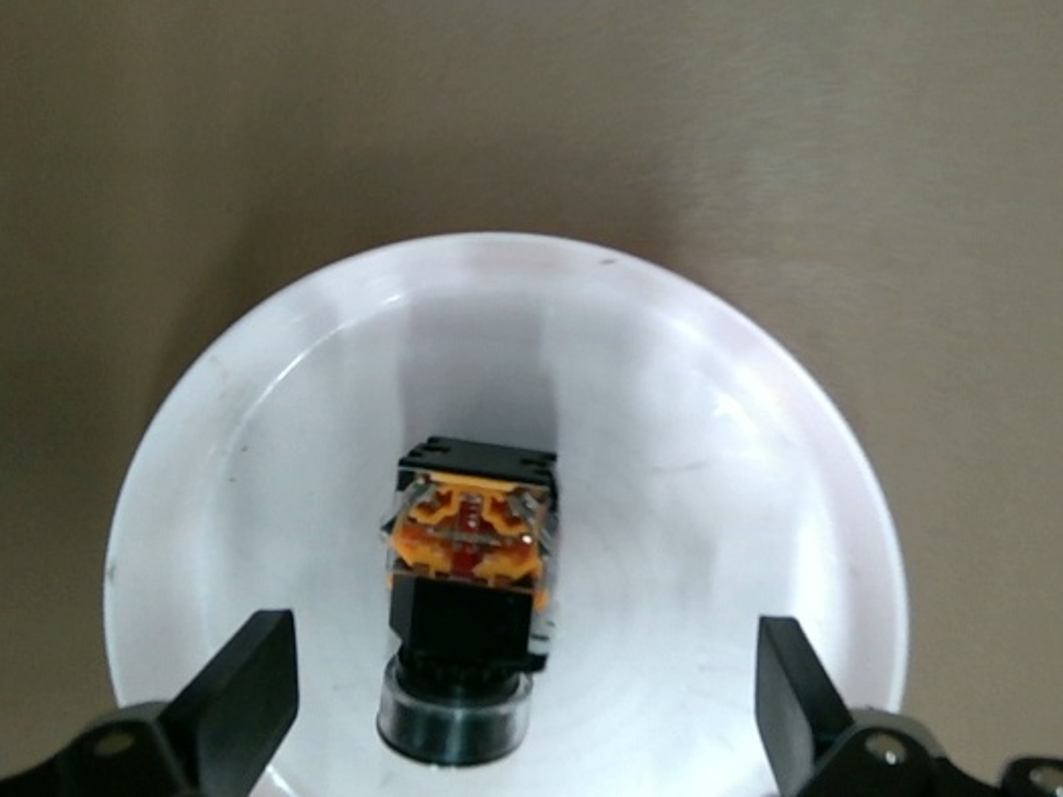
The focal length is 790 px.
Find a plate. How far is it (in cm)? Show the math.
Pixel: (723, 498)
Opposite edges: (112, 533), (893, 533)
Size in pixels = 893 − 112 = 781 px
Actual size ≈ 18.0 cm
Distance from the camera = focal length × actual size ÷ size in pixels = 790 × 18.0 ÷ 781 = 18.2 cm
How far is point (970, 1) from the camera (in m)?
0.177
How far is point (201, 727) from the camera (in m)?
0.113
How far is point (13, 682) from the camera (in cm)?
20.7
